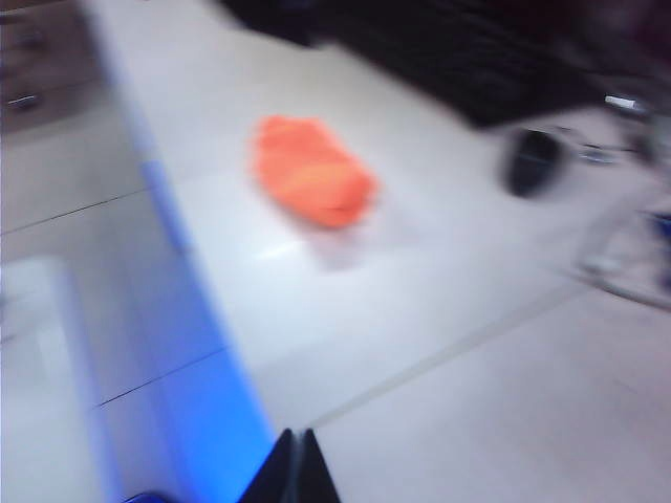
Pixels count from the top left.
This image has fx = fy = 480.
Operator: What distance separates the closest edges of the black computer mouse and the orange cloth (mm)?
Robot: 163
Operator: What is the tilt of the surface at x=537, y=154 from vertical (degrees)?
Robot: 82
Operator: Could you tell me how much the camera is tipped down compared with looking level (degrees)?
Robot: 55
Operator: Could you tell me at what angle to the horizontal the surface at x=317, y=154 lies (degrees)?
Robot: 17
